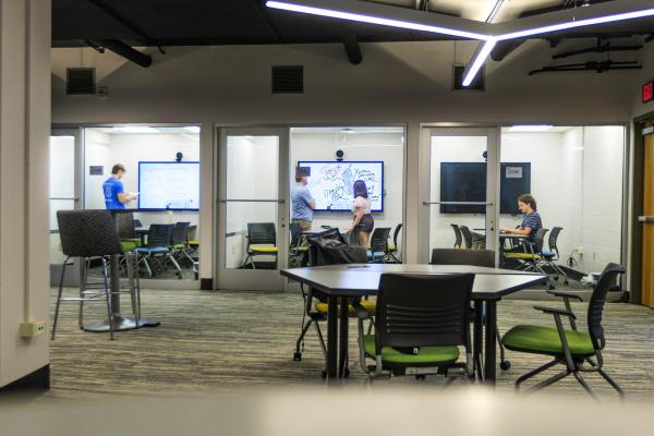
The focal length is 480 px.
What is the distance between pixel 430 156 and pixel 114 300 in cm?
405

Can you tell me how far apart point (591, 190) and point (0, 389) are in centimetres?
764

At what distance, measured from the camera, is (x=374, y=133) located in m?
9.20

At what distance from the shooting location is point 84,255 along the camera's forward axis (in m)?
3.90

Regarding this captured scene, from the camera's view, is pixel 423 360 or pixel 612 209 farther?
pixel 612 209

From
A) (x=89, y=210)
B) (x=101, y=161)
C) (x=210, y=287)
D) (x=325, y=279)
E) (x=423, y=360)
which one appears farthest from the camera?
(x=101, y=161)

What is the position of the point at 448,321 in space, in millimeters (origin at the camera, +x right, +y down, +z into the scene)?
(590, 500, 2344)

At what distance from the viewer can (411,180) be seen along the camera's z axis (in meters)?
6.16

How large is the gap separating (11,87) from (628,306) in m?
6.39

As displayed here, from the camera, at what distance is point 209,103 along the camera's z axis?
6.38 m

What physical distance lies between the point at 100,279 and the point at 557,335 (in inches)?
245

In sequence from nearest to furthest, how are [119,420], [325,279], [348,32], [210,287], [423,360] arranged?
[119,420], [423,360], [325,279], [348,32], [210,287]

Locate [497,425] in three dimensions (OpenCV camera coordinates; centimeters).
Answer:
(14, 17, 41)

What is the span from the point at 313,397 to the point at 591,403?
0.77ft

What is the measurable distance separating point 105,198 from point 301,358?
15.5ft

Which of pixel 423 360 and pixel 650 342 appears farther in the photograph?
pixel 650 342

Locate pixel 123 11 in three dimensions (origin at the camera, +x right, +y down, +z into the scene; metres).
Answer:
(-1.99, -2.02, 4.73)

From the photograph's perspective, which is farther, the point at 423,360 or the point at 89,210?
the point at 89,210

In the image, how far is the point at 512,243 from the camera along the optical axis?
270 inches

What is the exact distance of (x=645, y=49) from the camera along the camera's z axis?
5.72m

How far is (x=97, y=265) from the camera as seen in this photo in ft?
27.0

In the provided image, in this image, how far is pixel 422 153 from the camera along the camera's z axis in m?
6.23

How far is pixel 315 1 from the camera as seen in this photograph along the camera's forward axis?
3223 millimetres
